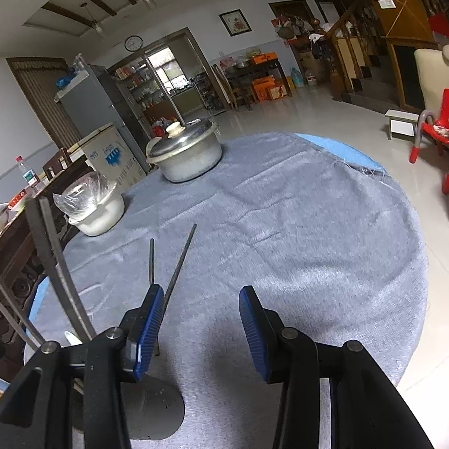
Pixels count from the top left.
Tell me: the grey cloth at pixel (305, 248) or the plastic-covered white bowl at pixel (100, 209), which is nearer the camera?
the grey cloth
From the camera, how far is the lidded metal pot at pixel (184, 156)?
20.4 inches
4 inches wide hole, the lidded metal pot at pixel (184, 156) pass or not
Reply YES or NO.
NO
